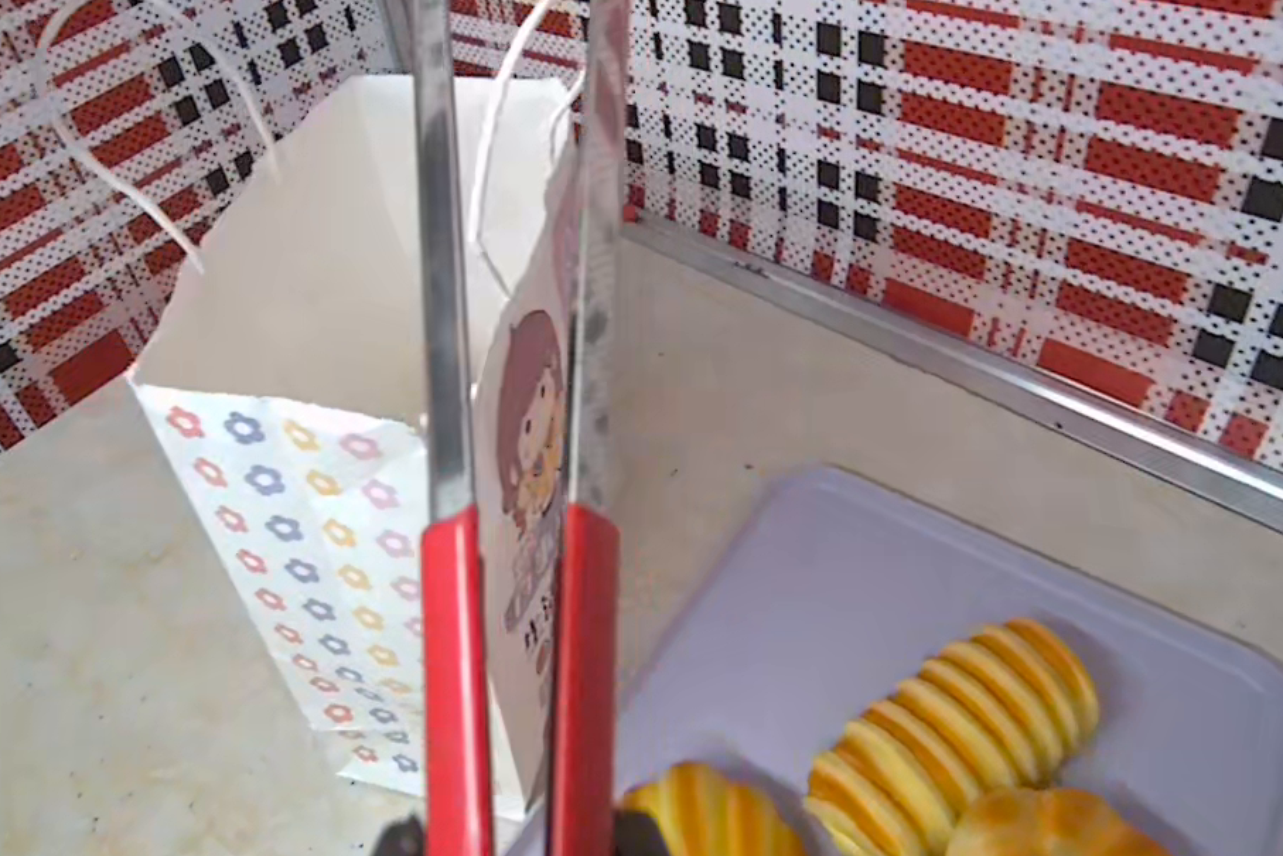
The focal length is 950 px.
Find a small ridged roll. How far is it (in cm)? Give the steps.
Pixel: (995, 715)
Edge pixels: (835, 842), (1072, 654)
Size in pixels = √((1072 − 835)² + (842 − 654)²) = 303 px
Physical size ≈ 14.0 cm
Depth = focal length × physical size ÷ size in pixels = 950 × 14.0 ÷ 303 = 43.9 cm
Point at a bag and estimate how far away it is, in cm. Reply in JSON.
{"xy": [268, 420], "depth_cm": 31.9}
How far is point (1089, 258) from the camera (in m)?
0.587
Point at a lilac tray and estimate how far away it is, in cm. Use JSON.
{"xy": [853, 579], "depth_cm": 53.0}
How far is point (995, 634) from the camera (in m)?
0.455
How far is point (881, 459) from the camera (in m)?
0.591
